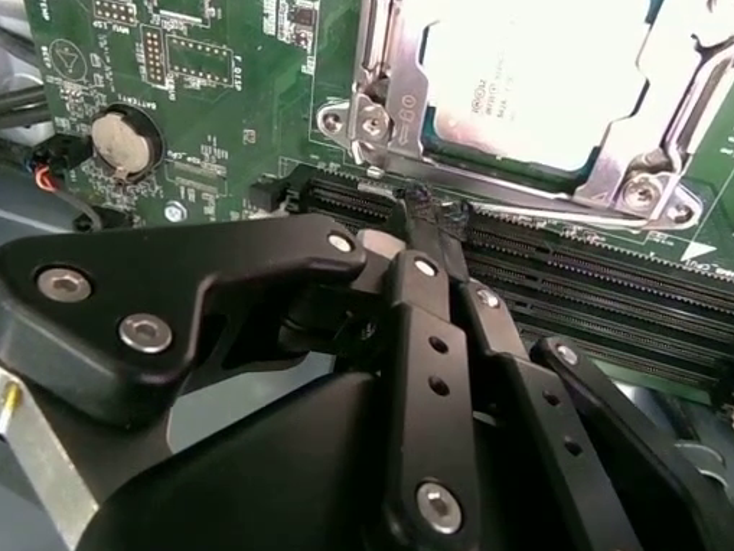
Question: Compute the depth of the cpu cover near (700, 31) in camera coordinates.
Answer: 0.114 m

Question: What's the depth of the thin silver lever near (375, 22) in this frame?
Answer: 0.132 m

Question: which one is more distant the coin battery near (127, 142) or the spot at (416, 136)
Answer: the coin battery near (127, 142)

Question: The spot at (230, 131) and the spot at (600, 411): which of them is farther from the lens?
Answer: the spot at (230, 131)

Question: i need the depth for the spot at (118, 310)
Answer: 0.073 m

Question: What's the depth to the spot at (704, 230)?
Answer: 0.144 m

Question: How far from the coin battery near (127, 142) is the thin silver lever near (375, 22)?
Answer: 0.089 m

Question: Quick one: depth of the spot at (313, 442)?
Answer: 0.074 m

